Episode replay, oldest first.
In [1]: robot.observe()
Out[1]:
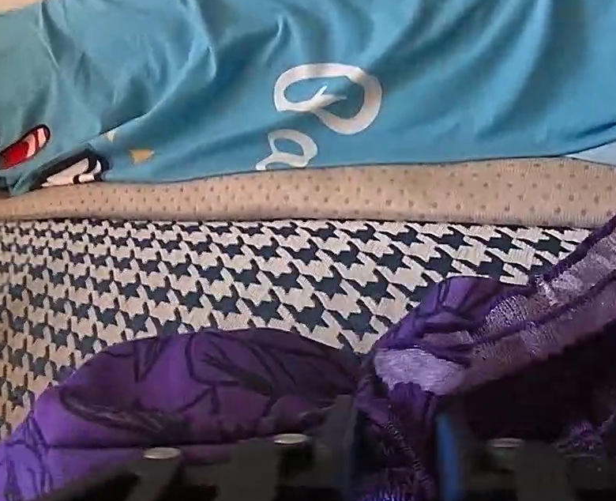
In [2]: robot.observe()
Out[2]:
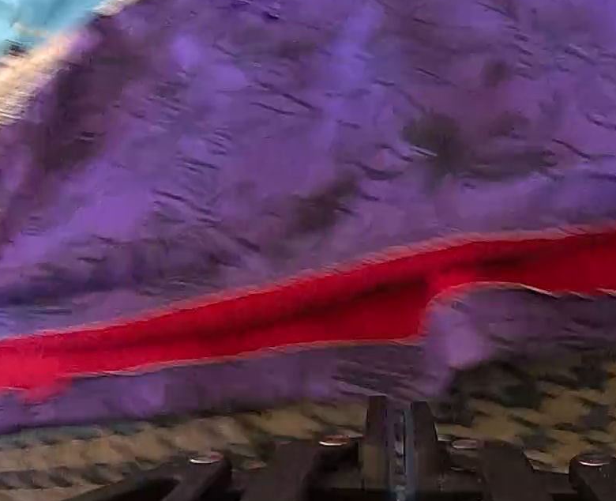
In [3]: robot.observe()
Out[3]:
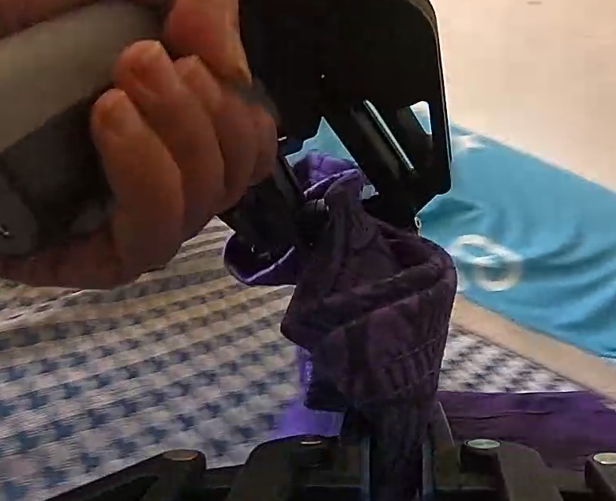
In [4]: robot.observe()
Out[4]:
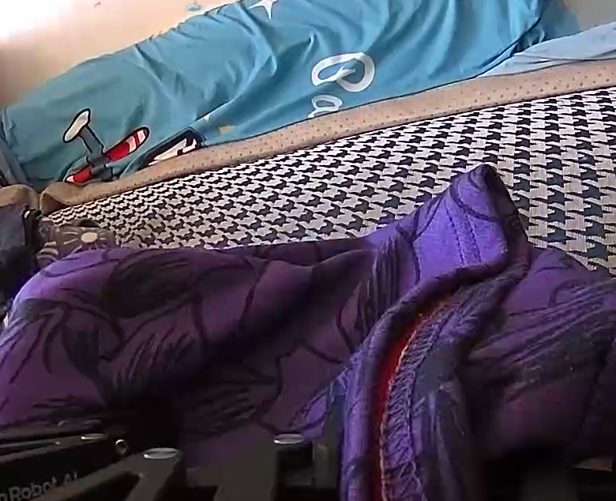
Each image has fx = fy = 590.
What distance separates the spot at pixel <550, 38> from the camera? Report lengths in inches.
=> Roughly 20.8 inches.
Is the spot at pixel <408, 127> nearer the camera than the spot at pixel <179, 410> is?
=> No.
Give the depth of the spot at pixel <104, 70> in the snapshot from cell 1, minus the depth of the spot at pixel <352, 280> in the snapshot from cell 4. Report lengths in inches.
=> 8.2 inches.
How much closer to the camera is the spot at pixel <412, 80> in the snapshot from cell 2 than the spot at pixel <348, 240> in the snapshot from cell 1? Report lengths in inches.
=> 2.2 inches.
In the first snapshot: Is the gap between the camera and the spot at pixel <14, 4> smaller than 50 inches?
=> Yes.
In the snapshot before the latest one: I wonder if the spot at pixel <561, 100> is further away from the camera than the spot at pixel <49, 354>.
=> Yes.
